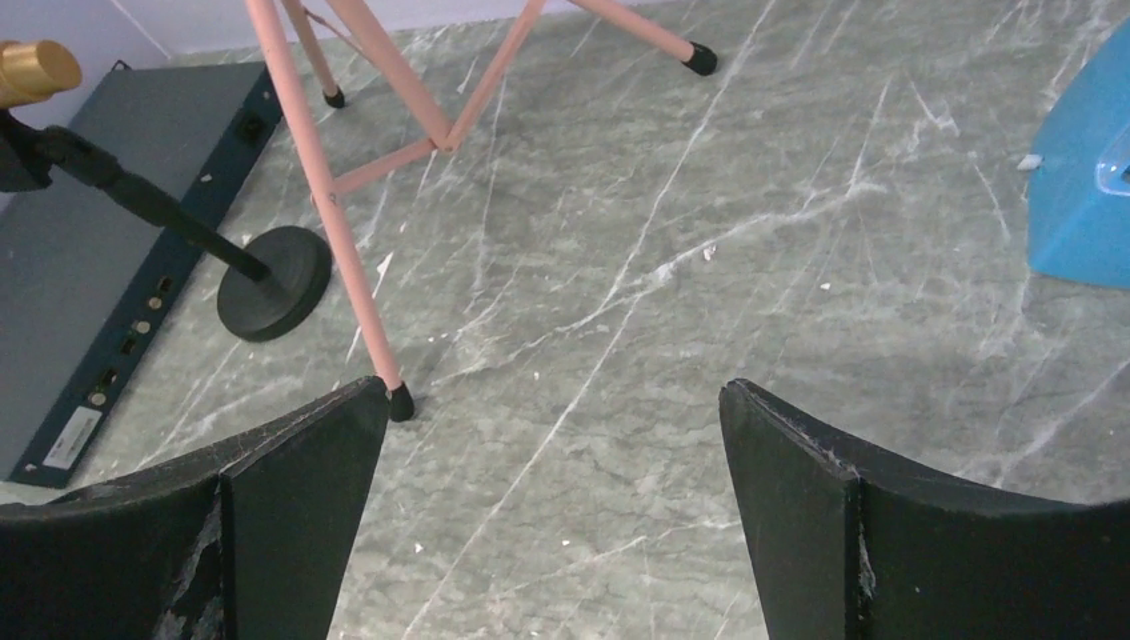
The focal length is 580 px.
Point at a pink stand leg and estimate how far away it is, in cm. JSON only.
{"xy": [319, 179], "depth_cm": 32.9}
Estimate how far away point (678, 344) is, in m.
0.366
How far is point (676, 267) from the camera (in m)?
0.391
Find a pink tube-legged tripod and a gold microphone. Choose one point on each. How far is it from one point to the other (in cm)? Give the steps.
Pink tube-legged tripod: pixel (371, 40), depth ~ 36.5 cm
Gold microphone: pixel (40, 72), depth ~ 30.5 cm
Offset across the image ~ 16.2 cm
Depth offset = 36.5 - 30.5 = 6.0 cm
Straight-line distance = sqrt(offset across the image**2 + depth offset**2) = sqrt(16.2**2 + 6.0**2) = 17.3 cm
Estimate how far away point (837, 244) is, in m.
0.362
